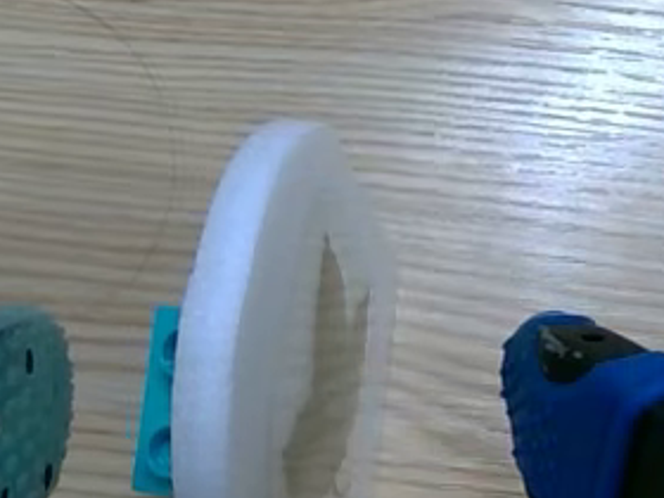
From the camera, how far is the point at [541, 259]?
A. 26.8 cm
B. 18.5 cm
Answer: B. 18.5 cm
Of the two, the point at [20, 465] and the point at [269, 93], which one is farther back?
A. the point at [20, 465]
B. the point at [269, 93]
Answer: B. the point at [269, 93]
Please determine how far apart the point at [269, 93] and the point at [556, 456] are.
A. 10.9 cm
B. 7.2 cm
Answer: A. 10.9 cm
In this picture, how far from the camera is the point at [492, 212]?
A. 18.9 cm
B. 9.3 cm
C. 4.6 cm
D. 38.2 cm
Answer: A. 18.9 cm
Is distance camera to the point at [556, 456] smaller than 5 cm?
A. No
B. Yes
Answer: A. No
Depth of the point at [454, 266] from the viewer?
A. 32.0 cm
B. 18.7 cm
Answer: B. 18.7 cm
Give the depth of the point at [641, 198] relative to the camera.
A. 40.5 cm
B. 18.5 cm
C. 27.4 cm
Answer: B. 18.5 cm
